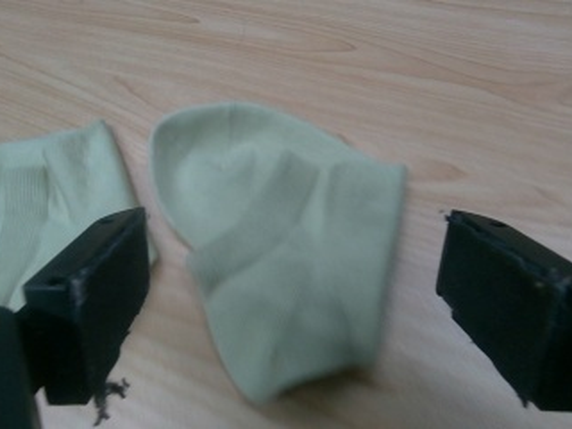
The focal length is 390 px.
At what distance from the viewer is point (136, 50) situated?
226mm

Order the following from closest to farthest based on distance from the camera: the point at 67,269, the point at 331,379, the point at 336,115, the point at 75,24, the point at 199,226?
the point at 67,269 < the point at 331,379 < the point at 199,226 < the point at 336,115 < the point at 75,24

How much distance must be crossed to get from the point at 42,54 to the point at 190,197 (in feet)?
0.51

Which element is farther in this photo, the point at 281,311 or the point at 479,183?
the point at 479,183

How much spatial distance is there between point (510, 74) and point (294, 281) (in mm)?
148

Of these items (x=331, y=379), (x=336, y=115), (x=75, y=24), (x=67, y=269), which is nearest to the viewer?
(x=67, y=269)

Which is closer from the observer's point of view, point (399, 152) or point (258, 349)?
point (258, 349)

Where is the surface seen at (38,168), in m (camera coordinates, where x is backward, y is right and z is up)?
(-0.175, -0.118, 0.022)

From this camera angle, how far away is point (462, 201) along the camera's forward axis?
0.549 ft

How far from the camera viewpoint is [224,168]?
181 millimetres

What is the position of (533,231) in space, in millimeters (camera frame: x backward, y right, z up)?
(-160, 97, -7)

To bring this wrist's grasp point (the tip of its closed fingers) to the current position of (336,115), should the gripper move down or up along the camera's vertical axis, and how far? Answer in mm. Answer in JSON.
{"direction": "up", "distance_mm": 55}

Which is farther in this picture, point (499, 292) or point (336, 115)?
point (336, 115)

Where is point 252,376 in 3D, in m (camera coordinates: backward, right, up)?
(-0.139, -0.012, -0.058)

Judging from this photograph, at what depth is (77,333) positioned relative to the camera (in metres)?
0.06

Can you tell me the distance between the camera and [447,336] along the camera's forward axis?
0.14 metres

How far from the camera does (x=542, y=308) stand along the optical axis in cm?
7.0

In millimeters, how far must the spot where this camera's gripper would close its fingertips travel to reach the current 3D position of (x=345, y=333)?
53

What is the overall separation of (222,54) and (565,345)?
20.5 cm

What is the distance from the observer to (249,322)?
0.15 meters

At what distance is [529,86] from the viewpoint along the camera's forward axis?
0.19 m

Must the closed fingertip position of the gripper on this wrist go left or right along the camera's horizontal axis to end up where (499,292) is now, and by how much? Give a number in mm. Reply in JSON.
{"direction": "right", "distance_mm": 43}

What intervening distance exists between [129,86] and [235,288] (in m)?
0.14

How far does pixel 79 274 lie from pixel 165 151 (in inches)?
5.22

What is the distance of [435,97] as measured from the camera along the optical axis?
194mm

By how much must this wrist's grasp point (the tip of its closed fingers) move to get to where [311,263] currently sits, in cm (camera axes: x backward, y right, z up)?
(-4.5, 1.0, -1.3)

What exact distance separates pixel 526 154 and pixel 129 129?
7.39 inches
